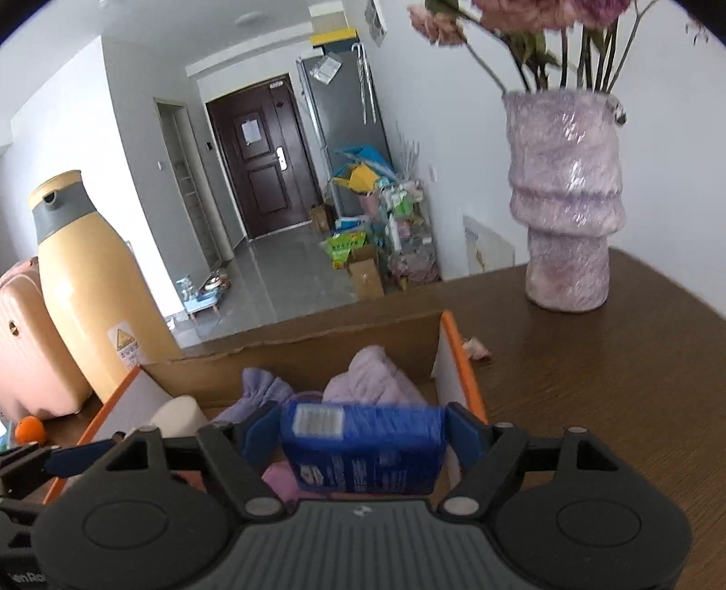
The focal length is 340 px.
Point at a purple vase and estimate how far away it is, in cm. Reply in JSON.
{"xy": [566, 179], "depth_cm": 25.6}
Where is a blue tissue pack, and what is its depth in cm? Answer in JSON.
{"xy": [354, 449], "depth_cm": 12.2}
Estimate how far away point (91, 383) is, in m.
0.330
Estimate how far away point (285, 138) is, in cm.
387.8
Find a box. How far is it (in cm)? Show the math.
Position in the image: (364, 273)
Edges: (350, 275), (378, 270)
Size in pixels = √((378 − 350)² + (275 − 270)²) = 28 px
Physical size ≈ 17.0 cm
Depth = focal length × physical size ÷ size in pixels = 340 × 17.0 ÷ 28 = 206.4 cm
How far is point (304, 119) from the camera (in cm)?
376.6
